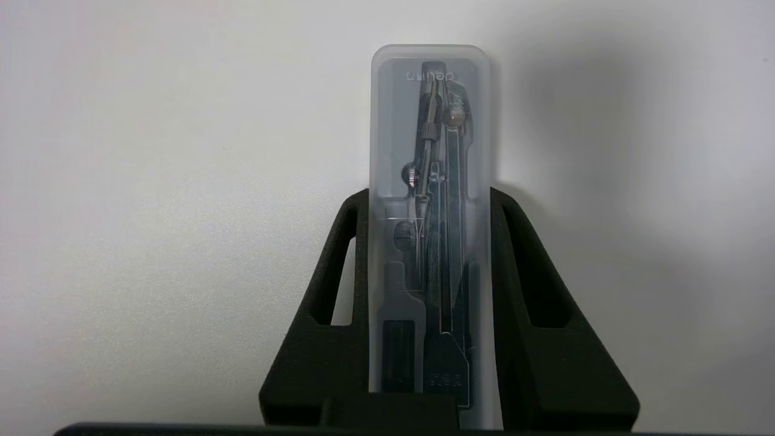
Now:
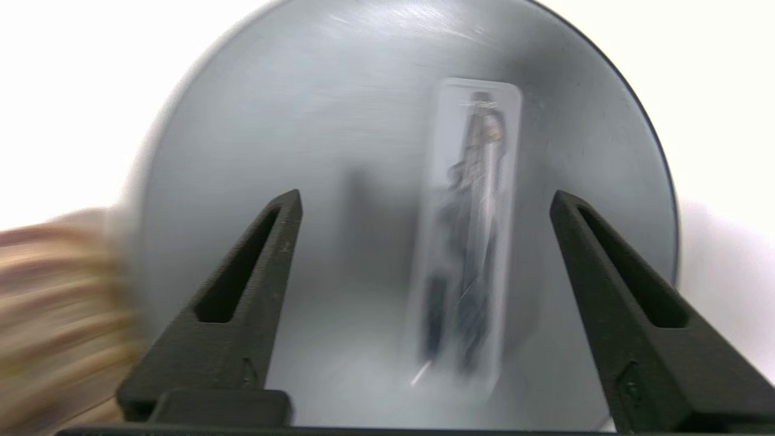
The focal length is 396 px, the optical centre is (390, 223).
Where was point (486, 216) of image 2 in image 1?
moved
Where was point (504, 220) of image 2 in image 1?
moved
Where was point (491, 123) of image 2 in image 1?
moved
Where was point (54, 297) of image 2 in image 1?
out of view
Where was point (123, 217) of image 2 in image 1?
out of view
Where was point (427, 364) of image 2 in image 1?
out of view
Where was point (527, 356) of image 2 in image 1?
out of view
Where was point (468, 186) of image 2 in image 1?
moved
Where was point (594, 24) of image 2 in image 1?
out of view
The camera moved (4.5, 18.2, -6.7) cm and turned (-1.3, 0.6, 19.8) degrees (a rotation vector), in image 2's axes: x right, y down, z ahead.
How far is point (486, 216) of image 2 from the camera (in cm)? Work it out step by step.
Match in image 1: it moved, so can't triangulate
Estimated depth ≈ 17.6 cm
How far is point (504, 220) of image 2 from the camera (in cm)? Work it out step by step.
Match in image 1: it moved, so can't triangulate
Estimated depth ≈ 18.0 cm
